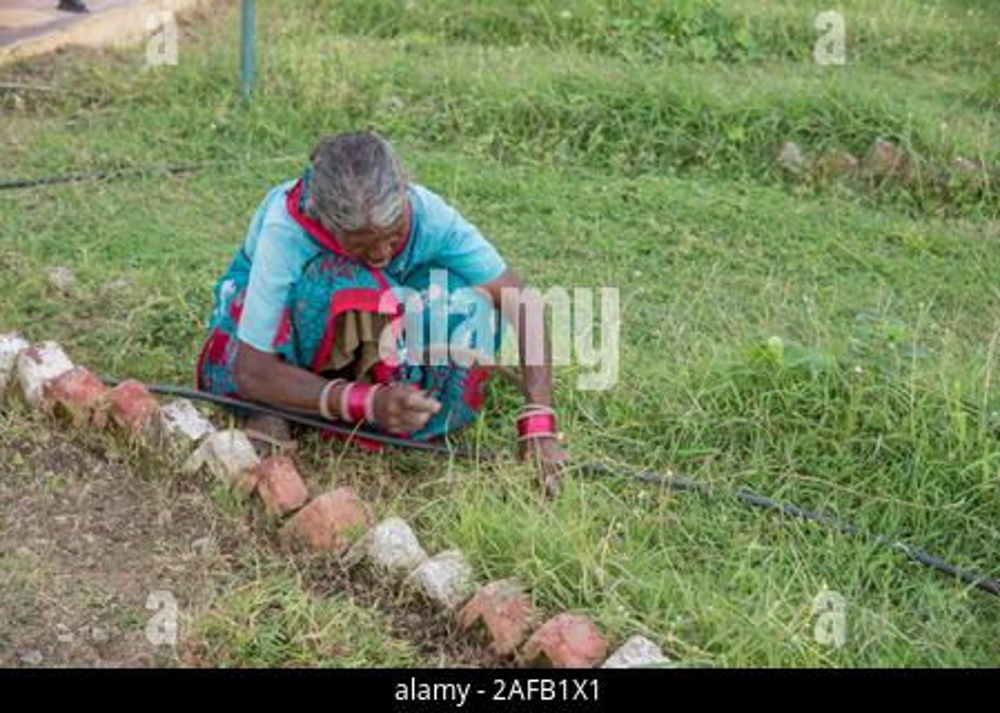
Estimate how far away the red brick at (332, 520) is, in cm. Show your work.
Edge pixels: (292, 548), (356, 491)
True size ≈ 19.6 cm
Size in pixels = √((356 − 292)² + (548 − 491)²) = 86 px
Focal length ≈ 1430 px
Depth = focal length × true size ÷ size in pixels = 1430 × 19.6 ÷ 86 = 325.9 cm
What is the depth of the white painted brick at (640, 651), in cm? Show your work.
Edge pixels: (601, 664), (671, 661)
True size ≈ 13.9 cm
Size in pixels = √((671 − 601)² + (664 − 661)²) = 70 px
Depth = focal length × true size ÷ size in pixels = 1430 × 13.9 ÷ 70 = 284.0 cm
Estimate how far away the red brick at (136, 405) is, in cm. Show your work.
Edge pixels: (132, 379), (133, 439)
True size ≈ 15.3 cm
Size in pixels = √((133 − 132)² + (439 − 379)²) = 60 px
Depth = focal length × true size ÷ size in pixels = 1430 × 15.3 ÷ 60 = 364.6 cm
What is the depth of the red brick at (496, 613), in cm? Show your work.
Edge pixels: (475, 591), (527, 635)
True size ≈ 14.4 cm
Size in pixels = √((527 − 475)² + (635 − 591)²) = 68 px
Depth = focal length × true size ÷ size in pixels = 1430 × 14.4 ÷ 68 = 302.8 cm
